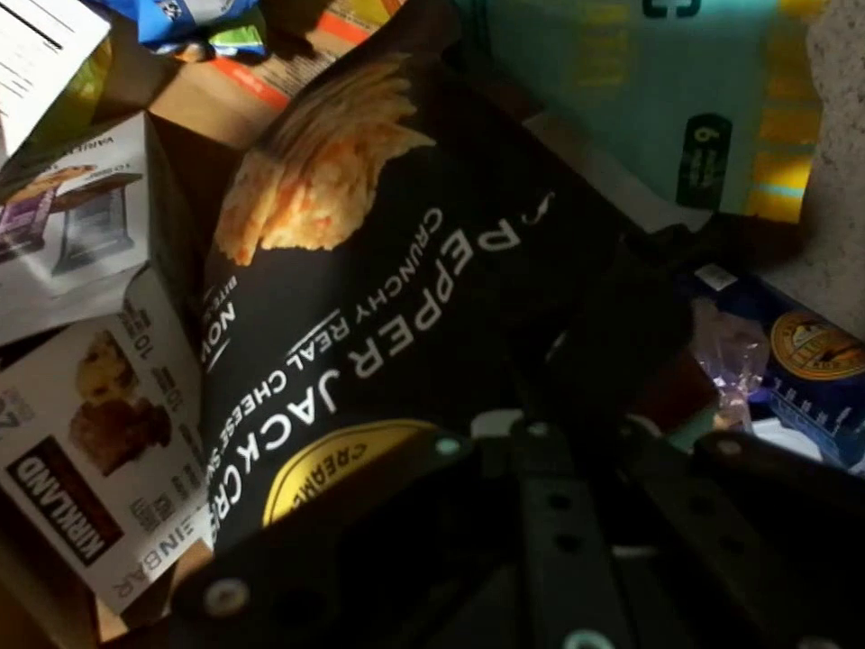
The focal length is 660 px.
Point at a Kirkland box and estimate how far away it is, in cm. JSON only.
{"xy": [88, 451], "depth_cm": 23.5}
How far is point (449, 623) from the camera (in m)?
0.086
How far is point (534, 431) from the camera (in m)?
0.126
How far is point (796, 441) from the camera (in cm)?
58.4
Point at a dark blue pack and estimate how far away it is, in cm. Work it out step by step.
Pixel: (837, 379)
Edges: (792, 428), (844, 330)
Apparent size = √((844 − 792)² + (428 − 330)²) = 111 px
Actual size ≈ 9.4 cm
Depth = focal length × actual size / apparent size = 660 × 9.4 / 111 = 55.9 cm
